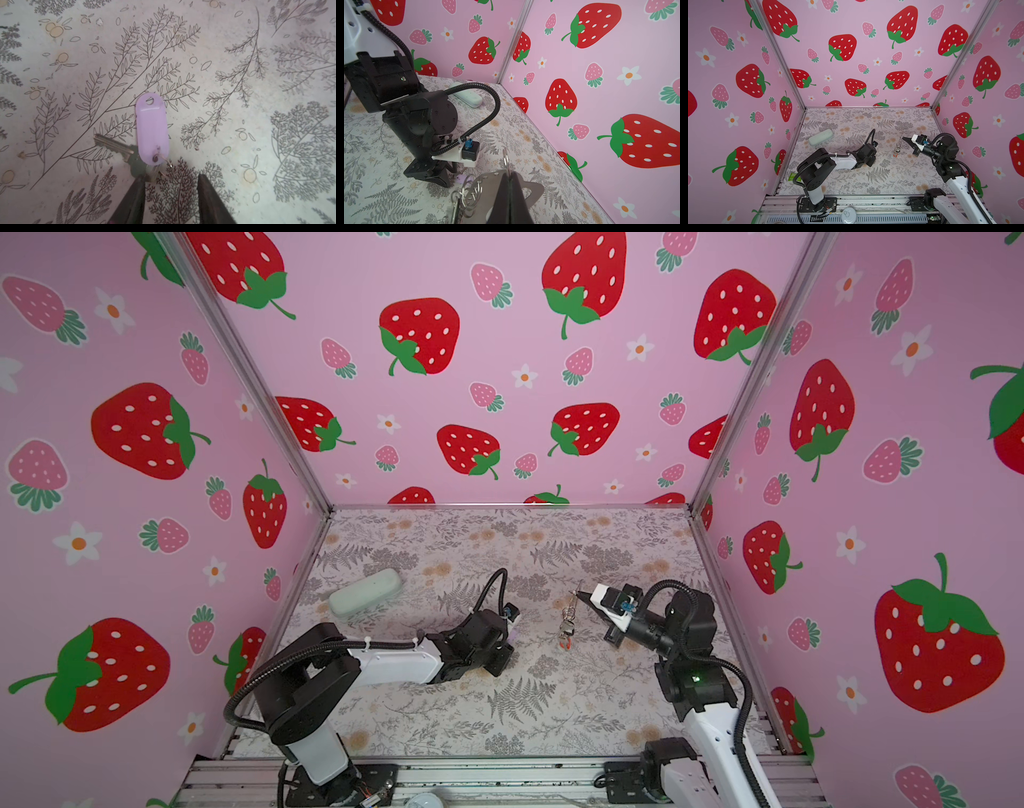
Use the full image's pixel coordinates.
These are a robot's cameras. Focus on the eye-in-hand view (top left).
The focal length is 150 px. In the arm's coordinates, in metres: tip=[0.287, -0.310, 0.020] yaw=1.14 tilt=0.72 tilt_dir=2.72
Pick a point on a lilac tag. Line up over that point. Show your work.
Lilac tag: at (152, 127)
Going straight down, the gripper lands at: (170, 179)
Error right in the picture ≈ -0.014 m
Error up in the picture ≈ 0.033 m
Picture right, in the arm's axes = (cos(yaw), sin(yaw)) = (cos(1.14), sin(1.14)) = (0.418, 0.909)
Picture up, in the arm's axes = (-sin(yaw), cos(yaw)) = (-0.909, 0.418)
Move = error right × picture right + error up × picture up = -0.014 × (0.418, 0.909) + 0.033 × (-0.909, 0.418) = (-0.036, 0.001) m
Goal = tip + move = (0.287, -0.310) + (-0.036, 0.001) = (0.251, -0.309) m
Length of the move = √((-0.036)² + 0.001²) = 0.036 m
Lined up before the move (within 0.02 m)? 0.036 ≥ 0.02, so no
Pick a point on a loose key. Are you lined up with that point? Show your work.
Loose key: at (114, 147)
Going straight down, the gripper lands at: (170, 179)
Error right in the picture ≈ -0.041 m
Error up in the picture ≈ 0.020 m
Picture right, in the arm's axes = (cos(yaw), sin(yaw)) = (cos(1.14), sin(1.14)) = (0.418, 0.909)
Picture up, in the arm's axes = (-sin(yaw), cos(yaw)) = (-0.909, 0.418)
Move = error right × picture right + error up × picture up = -0.041 × (0.418, 0.909) + 0.020 × (-0.909, 0.418) = (-0.035, -0.029) m
Goal = tip + move = (0.287, -0.310) + (-0.035, -0.029) = (0.252, -0.339) m
Length of the move = √((-0.035)² + (-0.029)²) = 0.045 m
Lined up (within 0.02 m)? 0.045 ≥ 0.02, so no
